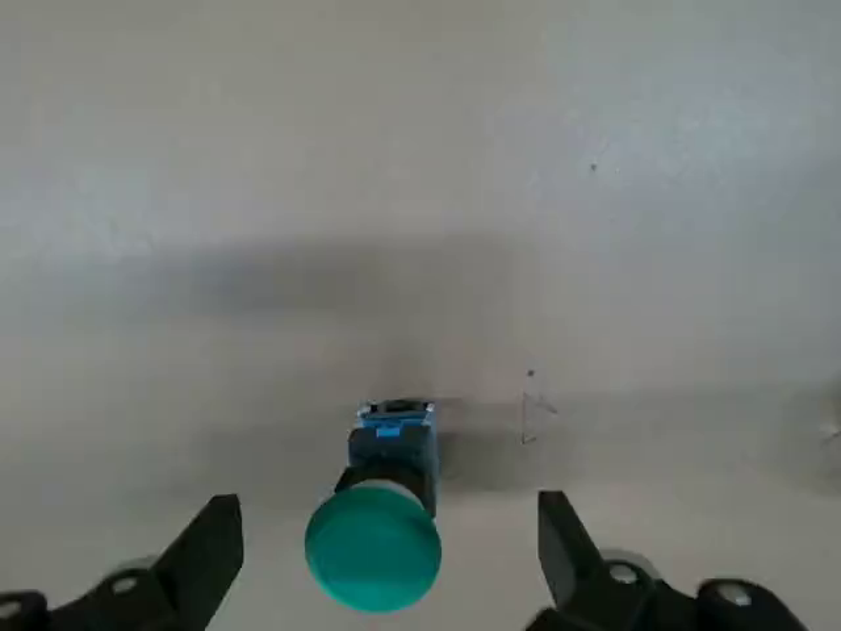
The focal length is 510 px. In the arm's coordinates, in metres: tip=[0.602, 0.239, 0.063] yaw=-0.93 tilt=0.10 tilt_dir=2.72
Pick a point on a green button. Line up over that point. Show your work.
Green button: at (375, 547)
Where the gripper would land: (394, 496)
Offset right in the image ≈ -0.003 m
Offset up in the image ≈ -0.005 m
Image right, in the arm's axes = (cos(yaw), sin(yaw)) = (cos(-0.93), sin(-0.93)) = (0.598, -0.802)
Image up, in the arm's axes = (-sin(yaw), cos(yaw)) = (0.802, 0.598)
Move = offset right * image right + offset up * image up = -0.003 * (0.598, -0.802) + (-0.005) * (0.802, 0.598) = (-0.006, -0.001) m
New position = tip + move = (0.602, 0.239) + (-0.006, -0.001) = (0.596, 0.238) m
Length of the move = sqrt((-0.006)^2 + (-0.001)^2) = 0.006 m
Lined up before moving (within 0.02 m)? 0.006 < 0.02, so yes
